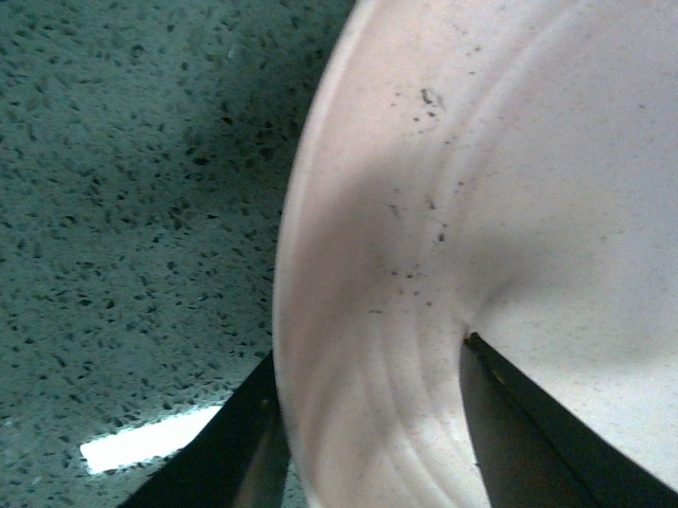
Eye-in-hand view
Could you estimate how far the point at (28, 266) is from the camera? 4.0 in
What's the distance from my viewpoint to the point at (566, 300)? 4.0 in
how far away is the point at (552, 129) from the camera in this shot 3.7 in
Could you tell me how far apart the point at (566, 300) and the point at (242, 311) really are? 3.1 in
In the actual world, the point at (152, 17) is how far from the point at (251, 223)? 1.9 in
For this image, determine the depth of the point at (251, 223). 3.9 in
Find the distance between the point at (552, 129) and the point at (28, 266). 5.0 in
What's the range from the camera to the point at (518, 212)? 3.9 in
